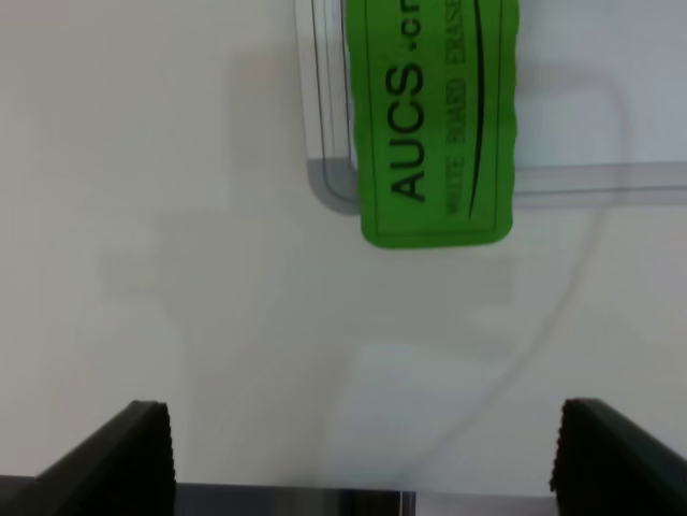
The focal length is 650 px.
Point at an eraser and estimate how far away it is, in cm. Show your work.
Location: (435, 118)
Edge pixels: (354, 124), (516, 124)
Span in pixels = 516 − 354 = 162 px
Real span ≈ 5.6 cm
Distance from the camera = focal length × real span ÷ span in pixels = 650 × 5.6 ÷ 162 = 22.5 cm
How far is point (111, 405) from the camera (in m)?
0.329
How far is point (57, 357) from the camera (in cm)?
31.9
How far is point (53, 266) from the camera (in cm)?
29.7
